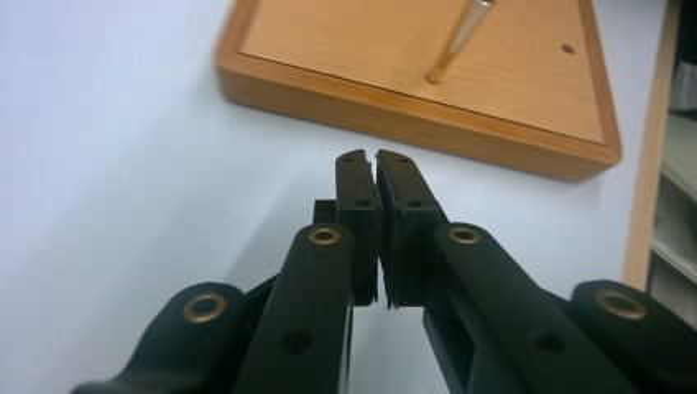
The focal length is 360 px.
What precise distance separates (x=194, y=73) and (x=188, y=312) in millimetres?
127

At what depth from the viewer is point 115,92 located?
0.143 m

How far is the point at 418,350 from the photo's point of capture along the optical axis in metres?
0.124

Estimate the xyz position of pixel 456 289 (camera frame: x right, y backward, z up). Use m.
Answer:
(0.019, -0.065, -0.017)

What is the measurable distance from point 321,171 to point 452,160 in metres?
0.061

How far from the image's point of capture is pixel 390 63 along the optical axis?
0.499 ft

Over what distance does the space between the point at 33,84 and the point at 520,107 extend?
0.199m

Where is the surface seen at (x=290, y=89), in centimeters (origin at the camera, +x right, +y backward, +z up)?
(-2.3, -13.9, 4.2)

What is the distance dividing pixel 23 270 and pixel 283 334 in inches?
4.30

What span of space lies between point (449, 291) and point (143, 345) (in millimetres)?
52

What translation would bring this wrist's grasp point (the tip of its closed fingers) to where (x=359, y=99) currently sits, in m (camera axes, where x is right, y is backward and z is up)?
(-0.001, -0.033, 0.034)

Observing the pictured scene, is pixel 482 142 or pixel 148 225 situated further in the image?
pixel 482 142

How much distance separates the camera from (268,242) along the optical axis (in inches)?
5.12

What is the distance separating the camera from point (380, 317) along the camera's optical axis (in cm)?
12.7

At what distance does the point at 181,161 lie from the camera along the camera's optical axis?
136mm

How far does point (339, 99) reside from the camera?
0.141m

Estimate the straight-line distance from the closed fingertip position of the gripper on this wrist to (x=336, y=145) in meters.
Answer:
0.050

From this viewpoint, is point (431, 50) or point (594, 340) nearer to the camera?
point (594, 340)

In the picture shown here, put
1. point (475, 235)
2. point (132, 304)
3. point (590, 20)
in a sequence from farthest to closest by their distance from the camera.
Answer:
1. point (590, 20)
2. point (132, 304)
3. point (475, 235)

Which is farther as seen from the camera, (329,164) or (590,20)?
(590,20)

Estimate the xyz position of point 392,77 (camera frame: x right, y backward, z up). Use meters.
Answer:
(0.018, -0.149, 0.050)

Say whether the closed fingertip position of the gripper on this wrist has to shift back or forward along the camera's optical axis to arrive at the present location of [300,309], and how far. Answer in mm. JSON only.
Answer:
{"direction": "back", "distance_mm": 50}

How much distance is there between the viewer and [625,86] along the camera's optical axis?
8.22 inches

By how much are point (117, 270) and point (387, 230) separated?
91 mm

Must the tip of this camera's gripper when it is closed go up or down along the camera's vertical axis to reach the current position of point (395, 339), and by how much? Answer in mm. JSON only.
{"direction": "down", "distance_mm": 54}

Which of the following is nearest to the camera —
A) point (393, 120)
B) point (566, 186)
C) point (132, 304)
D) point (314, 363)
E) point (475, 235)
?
point (314, 363)

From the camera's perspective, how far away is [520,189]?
0.532 ft
